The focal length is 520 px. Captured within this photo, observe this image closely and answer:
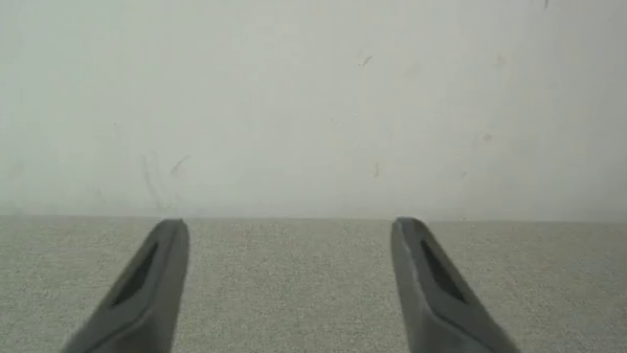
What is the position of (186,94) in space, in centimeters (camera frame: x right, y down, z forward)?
(-13.8, -8.8, 55.5)

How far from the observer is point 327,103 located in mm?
571

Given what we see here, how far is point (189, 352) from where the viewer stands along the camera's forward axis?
310mm

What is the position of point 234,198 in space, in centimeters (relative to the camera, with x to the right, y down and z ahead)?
(-9.4, 2.6, 61.6)

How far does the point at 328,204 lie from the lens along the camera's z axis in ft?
2.061

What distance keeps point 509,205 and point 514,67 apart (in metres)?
0.177

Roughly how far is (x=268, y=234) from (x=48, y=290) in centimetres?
17.2

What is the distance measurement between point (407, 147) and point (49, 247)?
0.383 meters

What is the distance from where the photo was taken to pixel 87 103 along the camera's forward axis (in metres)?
0.551

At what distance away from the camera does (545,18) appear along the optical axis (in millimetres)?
545

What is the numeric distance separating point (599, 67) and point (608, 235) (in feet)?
0.704

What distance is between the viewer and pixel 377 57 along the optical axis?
1.807ft

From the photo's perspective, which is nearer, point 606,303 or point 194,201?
point 606,303

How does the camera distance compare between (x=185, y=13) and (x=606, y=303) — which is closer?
(x=606, y=303)

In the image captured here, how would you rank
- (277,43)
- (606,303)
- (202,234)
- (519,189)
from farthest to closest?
(519,189) → (277,43) → (202,234) → (606,303)

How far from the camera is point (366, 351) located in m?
0.319

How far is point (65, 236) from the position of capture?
435 mm

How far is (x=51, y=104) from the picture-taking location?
0.549m

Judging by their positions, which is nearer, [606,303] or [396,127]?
[606,303]

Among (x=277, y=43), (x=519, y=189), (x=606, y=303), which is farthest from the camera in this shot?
(x=519, y=189)

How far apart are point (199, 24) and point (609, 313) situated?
0.438m

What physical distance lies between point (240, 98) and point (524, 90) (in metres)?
0.319

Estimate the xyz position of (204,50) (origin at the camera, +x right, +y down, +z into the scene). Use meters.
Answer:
(-0.114, -0.131, 0.535)
